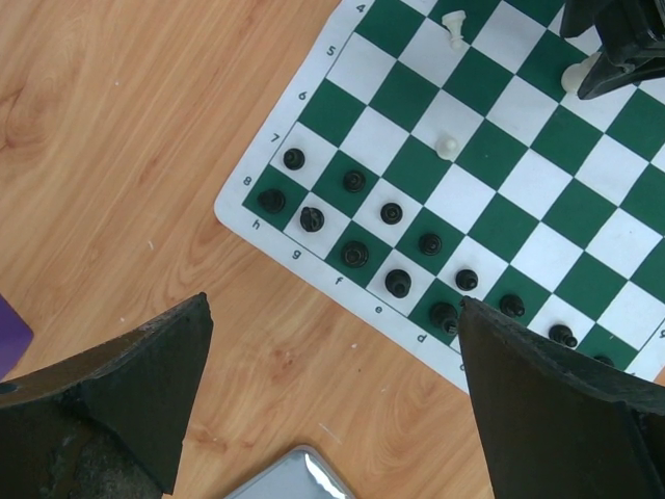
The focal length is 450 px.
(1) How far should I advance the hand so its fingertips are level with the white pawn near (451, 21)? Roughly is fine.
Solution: Approx. 23 centimeters
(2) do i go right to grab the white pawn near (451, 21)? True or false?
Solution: True
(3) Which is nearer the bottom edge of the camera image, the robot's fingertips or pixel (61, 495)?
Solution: Pixel (61, 495)
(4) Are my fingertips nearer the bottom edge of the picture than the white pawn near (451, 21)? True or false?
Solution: True
